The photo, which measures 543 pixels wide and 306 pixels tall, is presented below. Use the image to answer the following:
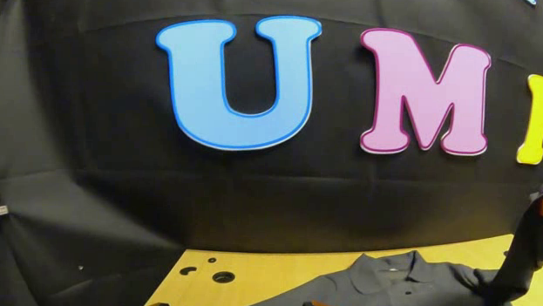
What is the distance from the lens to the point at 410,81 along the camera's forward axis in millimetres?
550

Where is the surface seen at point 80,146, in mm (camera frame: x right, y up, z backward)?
(-462, 30, -569)

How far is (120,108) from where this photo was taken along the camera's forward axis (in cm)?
55.2

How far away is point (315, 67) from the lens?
55.2cm

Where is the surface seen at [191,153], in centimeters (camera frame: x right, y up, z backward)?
(-17.3, 0.0, -58.6)

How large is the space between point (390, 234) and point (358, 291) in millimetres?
208

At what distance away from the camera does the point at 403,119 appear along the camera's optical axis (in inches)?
22.55

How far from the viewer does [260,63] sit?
54.5 cm

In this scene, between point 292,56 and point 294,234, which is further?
point 294,234

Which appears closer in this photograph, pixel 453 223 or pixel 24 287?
pixel 24 287

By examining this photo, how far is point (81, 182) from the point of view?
0.590 metres

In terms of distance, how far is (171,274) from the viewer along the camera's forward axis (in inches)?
22.82

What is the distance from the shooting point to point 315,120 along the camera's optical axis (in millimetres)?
575

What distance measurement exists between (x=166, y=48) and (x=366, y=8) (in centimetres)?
44.6

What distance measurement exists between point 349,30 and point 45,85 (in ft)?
2.393

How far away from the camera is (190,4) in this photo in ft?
1.663

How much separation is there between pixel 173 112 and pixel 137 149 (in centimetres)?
13.2

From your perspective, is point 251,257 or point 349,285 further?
point 251,257

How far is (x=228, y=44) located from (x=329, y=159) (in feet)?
1.135

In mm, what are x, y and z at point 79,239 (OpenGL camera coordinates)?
(-488, -242, -559)

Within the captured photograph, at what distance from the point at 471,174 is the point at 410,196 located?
0.654 ft
